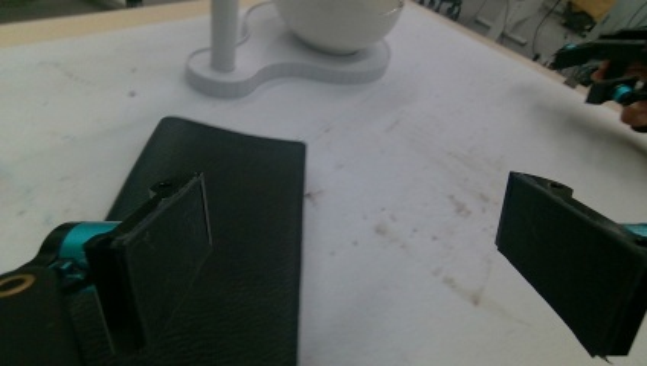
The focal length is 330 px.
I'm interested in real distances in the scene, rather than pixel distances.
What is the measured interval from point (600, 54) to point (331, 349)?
0.440 m

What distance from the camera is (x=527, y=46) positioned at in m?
2.758

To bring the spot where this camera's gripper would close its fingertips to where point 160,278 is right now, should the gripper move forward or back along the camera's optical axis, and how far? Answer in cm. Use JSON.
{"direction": "back", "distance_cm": 3.9}

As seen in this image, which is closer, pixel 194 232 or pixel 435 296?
pixel 194 232

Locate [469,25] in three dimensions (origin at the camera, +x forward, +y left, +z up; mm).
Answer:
(2830, -1251, 1361)

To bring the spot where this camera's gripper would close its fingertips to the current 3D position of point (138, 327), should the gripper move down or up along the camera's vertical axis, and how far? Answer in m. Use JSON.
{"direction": "down", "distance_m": 0.022}

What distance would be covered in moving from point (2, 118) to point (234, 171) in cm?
14.7

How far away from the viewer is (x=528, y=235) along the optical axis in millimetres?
89

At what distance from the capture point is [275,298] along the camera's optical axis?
153mm

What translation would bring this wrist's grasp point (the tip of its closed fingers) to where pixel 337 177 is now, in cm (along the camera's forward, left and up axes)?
(12.6, -0.1, 1.1)

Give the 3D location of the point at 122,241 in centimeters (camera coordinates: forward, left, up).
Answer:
(6.3, 3.8, -1.1)

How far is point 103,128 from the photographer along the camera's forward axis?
216mm

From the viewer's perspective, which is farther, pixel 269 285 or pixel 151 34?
pixel 151 34

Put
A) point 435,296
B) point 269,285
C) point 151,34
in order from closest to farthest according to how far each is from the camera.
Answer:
point 269,285, point 435,296, point 151,34

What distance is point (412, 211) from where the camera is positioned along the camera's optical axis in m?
0.235

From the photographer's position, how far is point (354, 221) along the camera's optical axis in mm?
215

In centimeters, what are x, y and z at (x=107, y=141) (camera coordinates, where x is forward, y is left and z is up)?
(20.9, 13.8, 2.7)

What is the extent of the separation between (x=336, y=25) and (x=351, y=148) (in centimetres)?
12.1

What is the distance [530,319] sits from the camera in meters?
0.198

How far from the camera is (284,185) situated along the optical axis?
200 millimetres

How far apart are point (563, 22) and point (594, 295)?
182.93 inches

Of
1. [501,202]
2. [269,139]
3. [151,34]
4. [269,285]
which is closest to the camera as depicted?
[269,285]

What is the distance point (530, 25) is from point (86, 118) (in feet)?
12.392

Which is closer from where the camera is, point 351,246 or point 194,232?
point 194,232

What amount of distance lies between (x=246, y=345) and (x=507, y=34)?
11.124ft

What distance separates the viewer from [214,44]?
0.855 feet

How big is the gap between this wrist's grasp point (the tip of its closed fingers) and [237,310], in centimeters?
7.5
